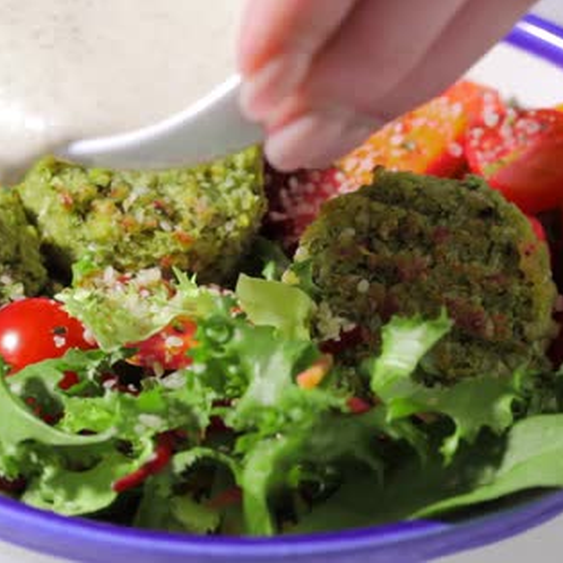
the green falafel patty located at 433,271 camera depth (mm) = 429
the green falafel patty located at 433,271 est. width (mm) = 50
